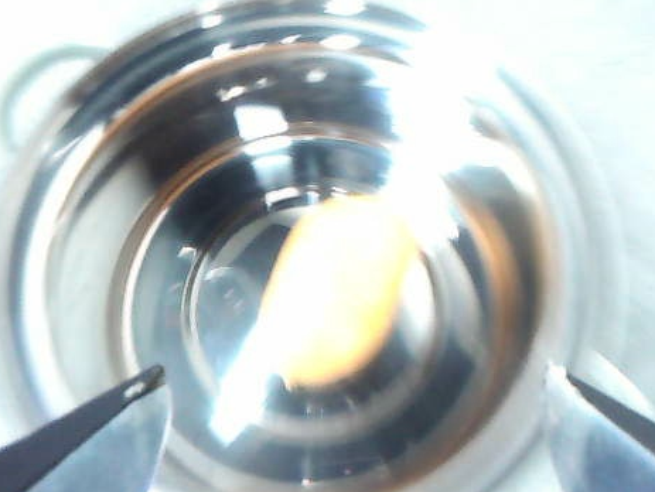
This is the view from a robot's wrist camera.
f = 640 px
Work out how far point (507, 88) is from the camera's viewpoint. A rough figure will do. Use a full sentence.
The image puts point (507, 88) at a depth of 25 cm.

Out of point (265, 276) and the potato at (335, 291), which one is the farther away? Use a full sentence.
Between the potato at (335, 291) and point (265, 276), the one that lies farther from the camera is point (265, 276).

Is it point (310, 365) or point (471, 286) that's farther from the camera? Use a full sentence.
Between point (471, 286) and point (310, 365), the one that lies farther from the camera is point (471, 286).

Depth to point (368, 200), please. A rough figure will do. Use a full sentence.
The estimated depth of point (368, 200) from the camera is 28 cm.

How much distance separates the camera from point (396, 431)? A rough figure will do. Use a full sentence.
The z-distance from the camera to point (396, 431) is 32 cm.

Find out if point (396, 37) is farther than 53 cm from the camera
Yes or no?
No.

